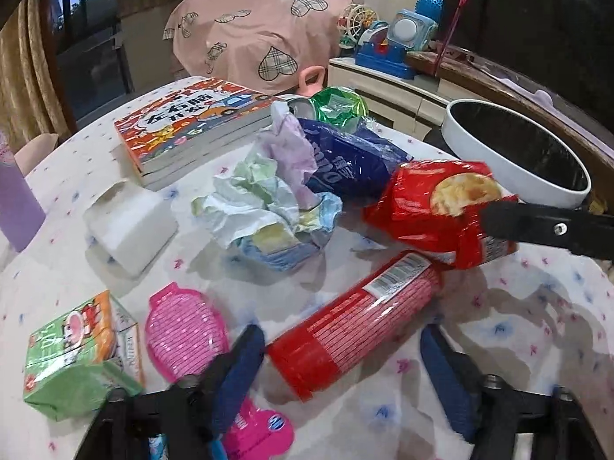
Imagine arms parked at each side of the frame. Which arm, right or left, would need to stretch less to reach the book?
Answer:
left
If the red tube packet at [353, 325] were perfectly sharp in this shot, would any blur on the book come from it being in front of the focus or behind the focus?
Answer:
behind the focus
To drag the red tube packet at [353, 325] away from the book, should I pull it rightward in the picture?
Answer:
yes
